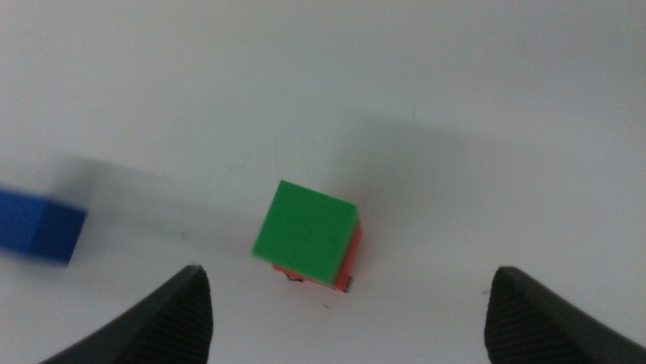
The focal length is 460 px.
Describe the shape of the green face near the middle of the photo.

The green face is four-sided and roughly square.

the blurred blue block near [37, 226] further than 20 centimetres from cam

Yes

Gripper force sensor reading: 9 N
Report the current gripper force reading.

9 N

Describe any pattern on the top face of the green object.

Plain, no pattern

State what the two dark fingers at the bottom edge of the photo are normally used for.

Gripping objects

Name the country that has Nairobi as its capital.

Nairobi is the capital of Kenya.

